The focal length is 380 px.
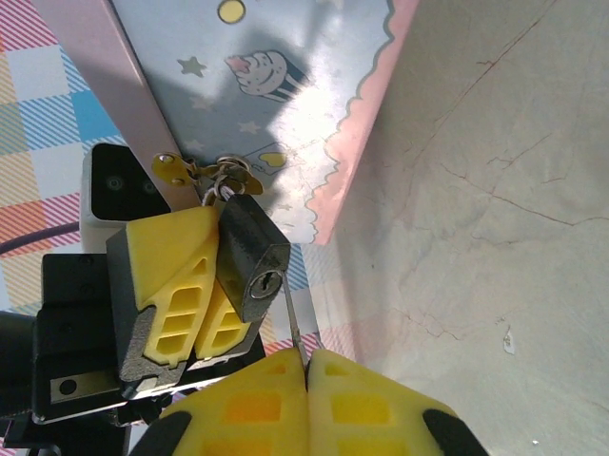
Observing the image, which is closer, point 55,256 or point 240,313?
point 240,313

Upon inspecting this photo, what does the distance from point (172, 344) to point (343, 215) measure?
198mm

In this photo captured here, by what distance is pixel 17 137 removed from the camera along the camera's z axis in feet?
2.13

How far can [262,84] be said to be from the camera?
0.10m

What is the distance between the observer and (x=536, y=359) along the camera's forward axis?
0.389ft

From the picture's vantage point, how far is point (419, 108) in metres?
0.16

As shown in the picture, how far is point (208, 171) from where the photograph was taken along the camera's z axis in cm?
12.8

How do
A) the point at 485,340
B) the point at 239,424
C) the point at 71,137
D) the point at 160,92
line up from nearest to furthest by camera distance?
the point at 239,424
the point at 160,92
the point at 485,340
the point at 71,137

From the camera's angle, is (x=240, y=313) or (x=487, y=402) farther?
(x=487, y=402)

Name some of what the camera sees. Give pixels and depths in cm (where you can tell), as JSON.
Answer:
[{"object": "dark padlock", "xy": [249, 251], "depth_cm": 11.0}, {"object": "pastel blue cartoon tin", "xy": [286, 85]}, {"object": "thin silvery key", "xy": [296, 328]}]

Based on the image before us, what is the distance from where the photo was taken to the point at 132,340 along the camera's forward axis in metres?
0.13

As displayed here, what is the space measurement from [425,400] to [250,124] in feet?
0.28

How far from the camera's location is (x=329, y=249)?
1.320 ft

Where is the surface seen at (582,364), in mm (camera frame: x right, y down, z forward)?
(77, 37, 101)

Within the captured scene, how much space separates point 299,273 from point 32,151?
522mm

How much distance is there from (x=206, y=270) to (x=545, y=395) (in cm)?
11.7

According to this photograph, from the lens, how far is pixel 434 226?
166 mm

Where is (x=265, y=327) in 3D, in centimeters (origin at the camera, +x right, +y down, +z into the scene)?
(-6.6, 18.5, 70.5)
